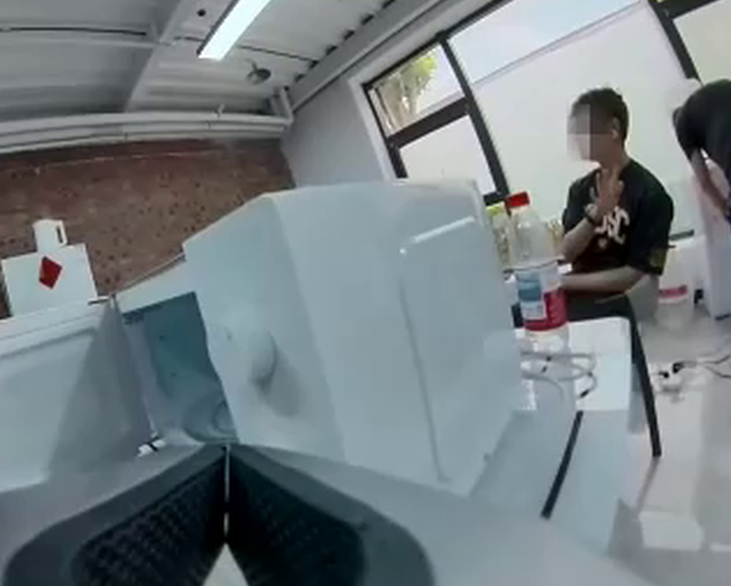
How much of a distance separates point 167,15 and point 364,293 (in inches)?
88.48

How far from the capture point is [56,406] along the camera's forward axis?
1.046ft

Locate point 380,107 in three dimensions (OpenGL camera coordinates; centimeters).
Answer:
(21.7, 167.4, -308.2)

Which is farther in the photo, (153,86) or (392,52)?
(392,52)

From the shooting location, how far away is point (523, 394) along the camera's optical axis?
1.296ft

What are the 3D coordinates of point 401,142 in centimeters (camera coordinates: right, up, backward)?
(36.9, 131.9, -308.9)

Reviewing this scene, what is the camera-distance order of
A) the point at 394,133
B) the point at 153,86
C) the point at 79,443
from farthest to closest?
the point at 394,133 → the point at 153,86 → the point at 79,443

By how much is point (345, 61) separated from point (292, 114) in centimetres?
74.5

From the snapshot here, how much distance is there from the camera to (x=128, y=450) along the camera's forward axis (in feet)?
1.267

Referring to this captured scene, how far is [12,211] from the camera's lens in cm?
148.2

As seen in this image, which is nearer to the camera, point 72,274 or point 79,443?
point 79,443

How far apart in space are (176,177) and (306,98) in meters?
1.479

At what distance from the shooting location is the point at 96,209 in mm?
1966

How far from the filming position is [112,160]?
6.827 ft

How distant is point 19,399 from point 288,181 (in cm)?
348.3

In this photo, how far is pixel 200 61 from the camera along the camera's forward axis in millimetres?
2110

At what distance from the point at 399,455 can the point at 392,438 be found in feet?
0.045

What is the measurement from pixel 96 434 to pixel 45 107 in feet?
8.986

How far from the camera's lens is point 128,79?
184.3cm

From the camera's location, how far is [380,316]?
0.660 feet

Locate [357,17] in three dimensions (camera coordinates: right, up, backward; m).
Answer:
(0.091, 2.162, -2.416)

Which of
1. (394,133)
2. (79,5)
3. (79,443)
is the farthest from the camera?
(394,133)

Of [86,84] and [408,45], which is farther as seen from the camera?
[408,45]
